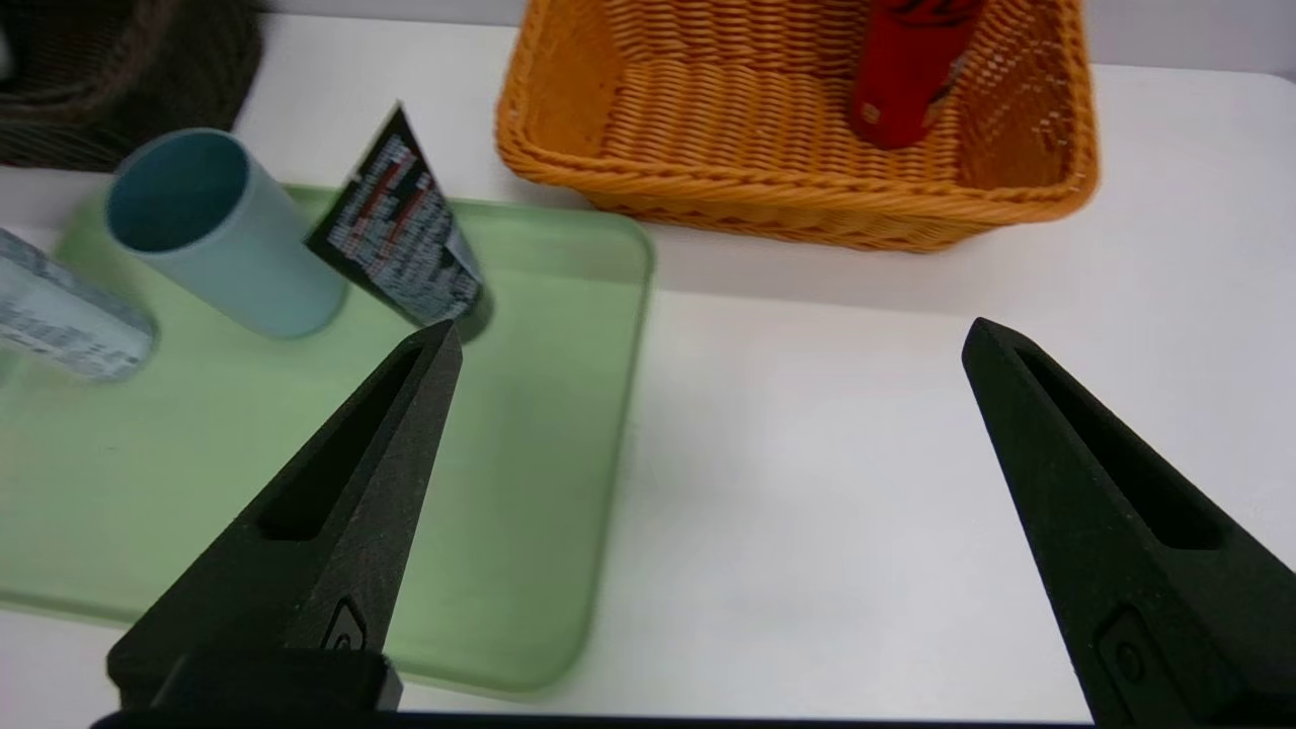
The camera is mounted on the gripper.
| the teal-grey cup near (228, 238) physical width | 70mm |
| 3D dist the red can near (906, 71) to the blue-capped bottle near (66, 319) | 458mm |
